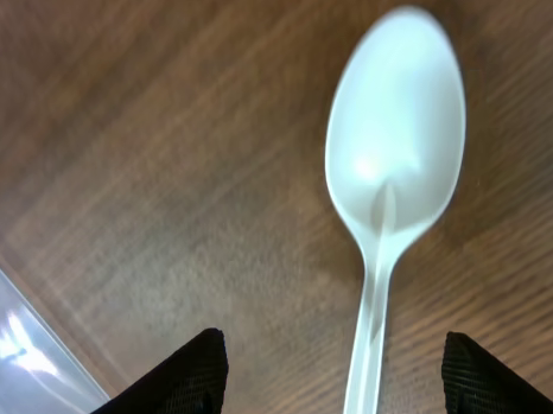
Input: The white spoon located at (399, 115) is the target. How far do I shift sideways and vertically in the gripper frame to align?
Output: 0.7 inches right, 2.0 inches up.
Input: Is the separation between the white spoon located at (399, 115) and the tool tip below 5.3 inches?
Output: Yes.
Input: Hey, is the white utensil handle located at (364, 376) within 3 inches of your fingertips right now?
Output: Yes.
